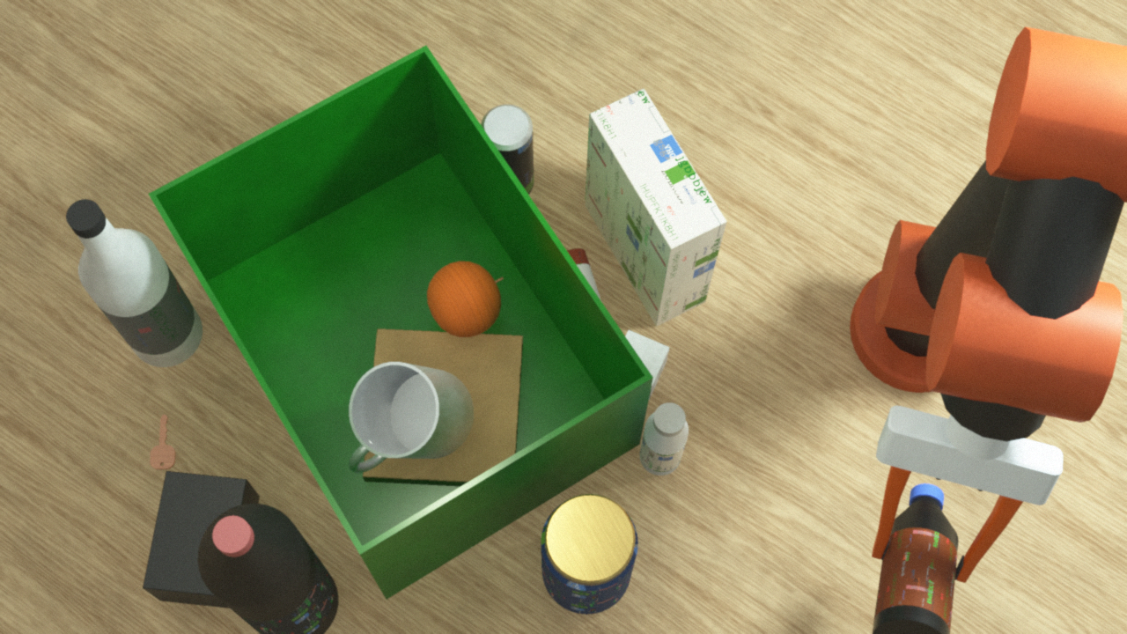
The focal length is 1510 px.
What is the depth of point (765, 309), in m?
1.603
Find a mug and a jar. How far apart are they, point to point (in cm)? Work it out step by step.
Mug: pixel (408, 414), depth ≈ 151.9 cm
Jar: pixel (588, 553), depth ≈ 135.5 cm
Difference in the image plane ≈ 21.3 cm
Depth difference = 151.9 - 135.5 = 16.4 cm
Straight-line distance = √(difference in the image plane² + depth difference²) = √(21.3² + 16.4²) = 26.9 cm
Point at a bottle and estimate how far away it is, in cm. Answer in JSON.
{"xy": [664, 439], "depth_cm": 143.7}
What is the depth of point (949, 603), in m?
1.256
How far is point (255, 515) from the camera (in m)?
1.254
